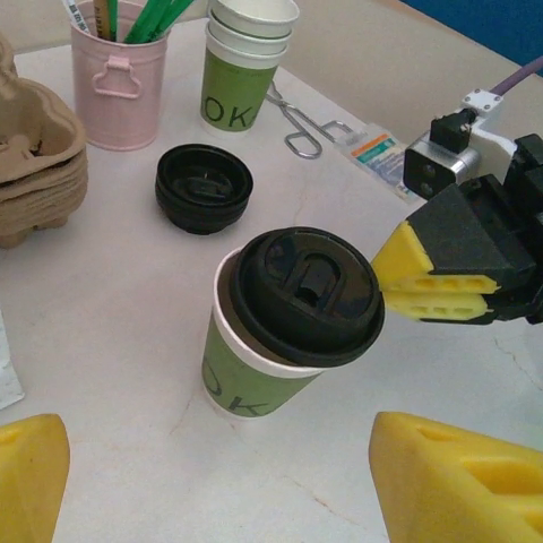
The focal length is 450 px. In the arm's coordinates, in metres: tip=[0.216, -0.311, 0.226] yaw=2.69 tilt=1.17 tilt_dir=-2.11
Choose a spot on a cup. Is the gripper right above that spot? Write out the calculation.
Cup: pixel (290, 322)
Where the gripper would land: below the image
Error right in the image: about 0.053 m
Error up in the image: about 0.089 m
Image right, in the arm's axes = (cos(yaw), sin(yaw)) = (cos(2.69), sin(2.69)) = (-0.900, 0.436)
Image up, in the arm's axes = (-sin(yaw), cos(yaw)) = (-0.436, -0.900)
Move = error right * image right + error up * image up = 0.053 * (-0.900, 0.436) + 0.089 * (-0.436, -0.900) = (-0.087, -0.057) m
New position = tip + move = (0.216, -0.311) + (-0.087, -0.057) = (0.129, -0.368) m
Distance to move = sqrt((-0.087)^2 + (-0.057)^2) = 0.104 m
Lined up (within 0.02 m)? 0.104 >= 0.02, so no
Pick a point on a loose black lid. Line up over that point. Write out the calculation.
Loose black lid: pixel (204, 187)
Where the gripper would land: below the image
Error right in the image: about 0.025 m
Error up in the image: about 0.304 m
Image right, in the arm's axes = (cos(yaw), sin(yaw)) = (cos(2.69), sin(2.69)) = (-0.900, 0.436)
Image up, in the arm's axes = (-sin(yaw), cos(yaw)) = (-0.436, -0.900)
Move = error right * image right + error up * image up = 0.025 * (-0.900, 0.436) + 0.304 * (-0.436, -0.900) = (-0.155, -0.263) m
New position = tip + move = (0.216, -0.311) + (-0.155, -0.263) = (0.061, -0.574) m
Distance to move = sqrt((-0.155)^2 + (-0.263)^2) = 0.305 m
Lined up already (within 0.02 m)? 0.305 >= 0.02, so no
